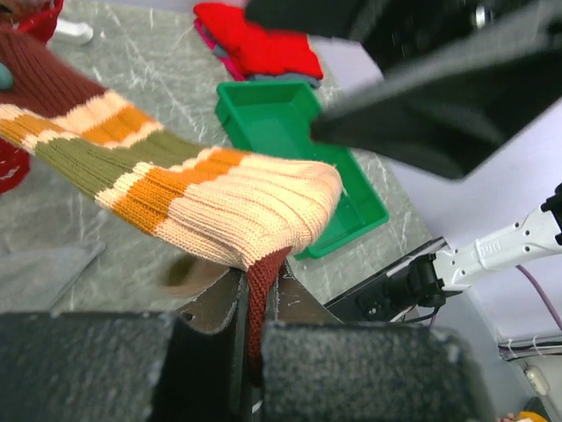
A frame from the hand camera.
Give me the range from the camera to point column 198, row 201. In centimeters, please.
around 11.6 cm
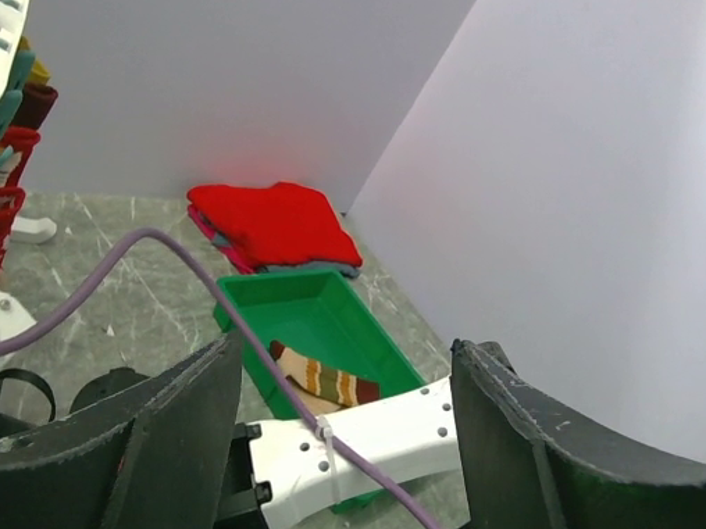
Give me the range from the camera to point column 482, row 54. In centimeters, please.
around 102.8 cm
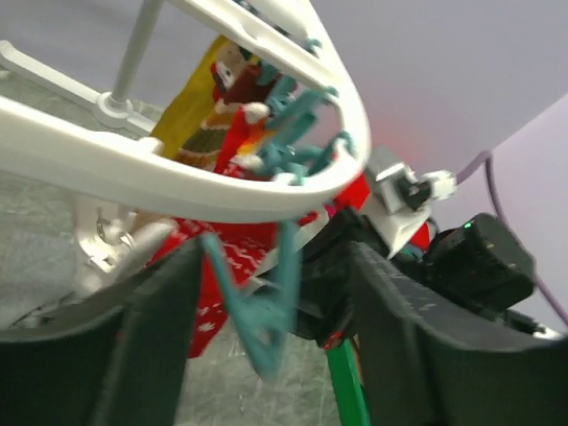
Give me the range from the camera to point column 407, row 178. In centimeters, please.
around 29.1 cm
